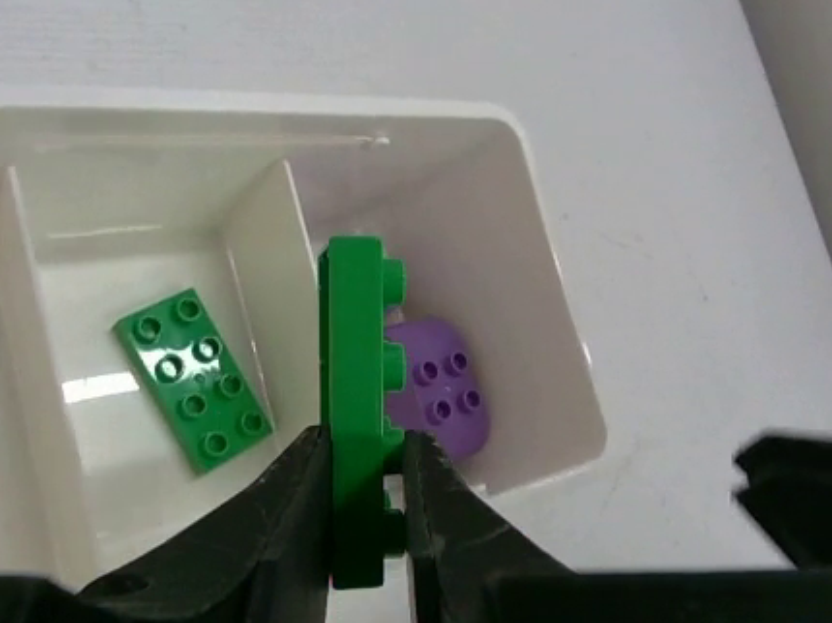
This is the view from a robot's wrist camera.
1. If the square green lego at column 184, row 366 were moved halfway toward the purple lego at column 438, row 401, would it then be right of the purple lego at column 438, row 401 in the camera's view?
no
2. In the camera's image, would moving the square green lego at column 184, row 366 straight to the left head it toward the purple lego at column 438, row 401?
no
